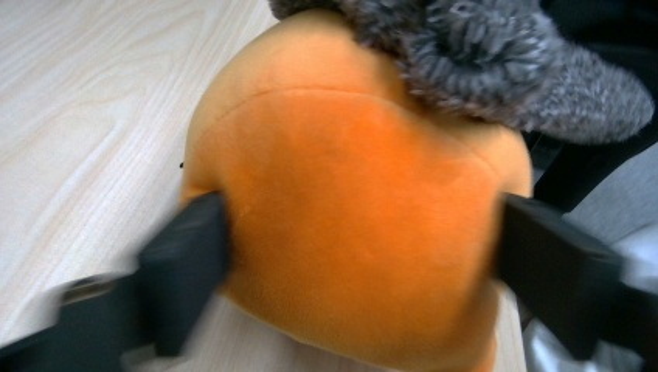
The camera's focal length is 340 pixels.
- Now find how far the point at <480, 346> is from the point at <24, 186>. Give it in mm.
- Roughly 194 mm.
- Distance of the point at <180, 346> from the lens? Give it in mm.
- Roughly 62 mm.
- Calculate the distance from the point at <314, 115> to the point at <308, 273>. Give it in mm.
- Roughly 38 mm.
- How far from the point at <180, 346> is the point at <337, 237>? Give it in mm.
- Roughly 38 mm.
